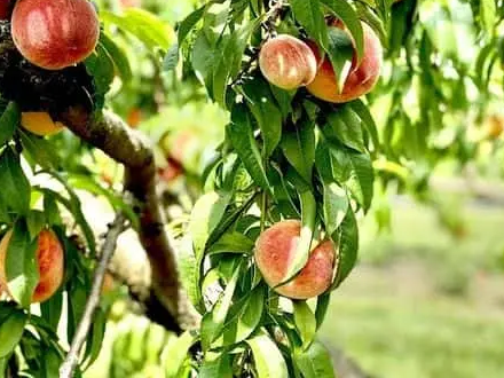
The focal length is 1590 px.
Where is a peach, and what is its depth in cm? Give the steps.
Location: (54, 28)
Edges: (12, 14), (97, 41)
Span in pixels = sqrt((97 - 12)^2 + (41 - 14)^2) = 89 px
True span ≈ 7.1 cm
Depth = focal length * true span / span in pixels = 1590 * 7.1 / 89 = 126.8 cm
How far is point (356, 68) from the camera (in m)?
1.230
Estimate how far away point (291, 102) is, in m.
1.273
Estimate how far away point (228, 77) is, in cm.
123.0
